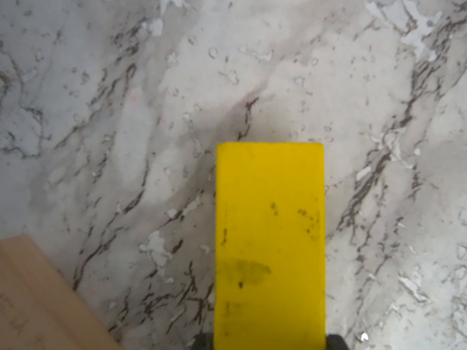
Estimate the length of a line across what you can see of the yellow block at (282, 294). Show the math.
Real size: about 2.7 cm
Opposite edges: (216, 295), (325, 294)
Size in the image = sqrt((325 - 216)^2 + (295 - 294)^2) = 109 px
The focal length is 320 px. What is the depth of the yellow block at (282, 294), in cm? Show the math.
Distance = focal length * real size / size in the image = 320 * 2.7 / 109 = 7.9 cm
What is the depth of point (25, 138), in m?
0.105
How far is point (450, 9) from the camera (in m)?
0.120
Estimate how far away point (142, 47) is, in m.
0.110
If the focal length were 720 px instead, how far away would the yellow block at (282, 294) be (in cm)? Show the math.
Distance = focal length * real size / size in the image = 720 * 2.7 / 109 = 17.8 cm
